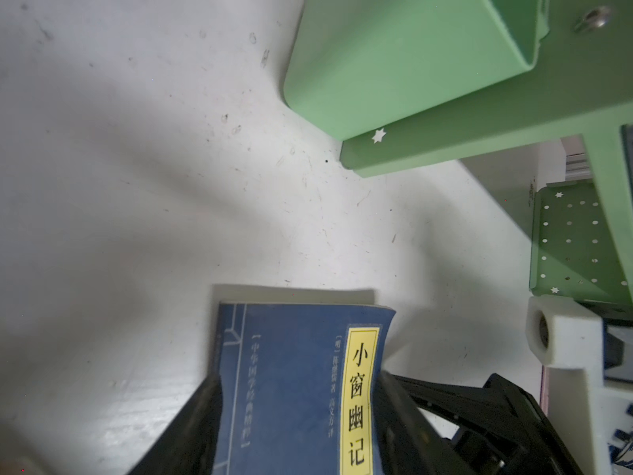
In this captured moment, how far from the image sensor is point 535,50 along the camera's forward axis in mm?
104

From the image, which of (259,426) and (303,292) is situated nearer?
(259,426)

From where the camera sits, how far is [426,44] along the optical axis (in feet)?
0.317

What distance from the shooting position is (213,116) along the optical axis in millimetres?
126

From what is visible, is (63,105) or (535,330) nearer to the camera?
(63,105)

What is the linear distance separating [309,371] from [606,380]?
152 millimetres

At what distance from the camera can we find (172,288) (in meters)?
0.116

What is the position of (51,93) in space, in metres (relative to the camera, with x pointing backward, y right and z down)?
(-0.087, -0.095, -0.048)

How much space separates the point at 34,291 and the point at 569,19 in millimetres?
219

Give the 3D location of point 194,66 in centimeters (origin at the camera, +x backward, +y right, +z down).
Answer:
(-12.0, -5.8, -7.5)

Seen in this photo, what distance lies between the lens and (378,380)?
0.091 meters

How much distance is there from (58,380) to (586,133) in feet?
0.699

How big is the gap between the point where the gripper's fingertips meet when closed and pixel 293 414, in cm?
6.8

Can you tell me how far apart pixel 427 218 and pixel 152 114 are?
23.6cm

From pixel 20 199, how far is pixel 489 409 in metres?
0.258

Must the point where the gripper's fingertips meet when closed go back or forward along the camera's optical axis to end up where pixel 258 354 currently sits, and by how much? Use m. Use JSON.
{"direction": "forward", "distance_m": 0.039}

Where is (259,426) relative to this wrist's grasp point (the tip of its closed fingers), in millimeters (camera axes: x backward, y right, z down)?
(-40, -21, 40)

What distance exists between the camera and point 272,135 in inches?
5.84

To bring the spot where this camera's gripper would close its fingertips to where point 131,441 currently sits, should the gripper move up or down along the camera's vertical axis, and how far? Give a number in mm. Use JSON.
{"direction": "down", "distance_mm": 31}

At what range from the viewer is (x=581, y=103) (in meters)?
0.100

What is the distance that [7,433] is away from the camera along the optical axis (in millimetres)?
83

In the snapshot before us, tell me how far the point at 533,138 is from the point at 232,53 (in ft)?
0.465

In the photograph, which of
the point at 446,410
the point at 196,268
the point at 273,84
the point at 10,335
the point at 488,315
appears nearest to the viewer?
the point at 10,335

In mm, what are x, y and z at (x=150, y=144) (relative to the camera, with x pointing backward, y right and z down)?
(-108, -71, -37)

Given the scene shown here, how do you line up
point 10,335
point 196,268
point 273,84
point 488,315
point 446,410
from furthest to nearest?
1. point 488,315
2. point 446,410
3. point 273,84
4. point 196,268
5. point 10,335

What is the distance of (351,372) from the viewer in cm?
17.5

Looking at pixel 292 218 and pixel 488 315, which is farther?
pixel 488 315
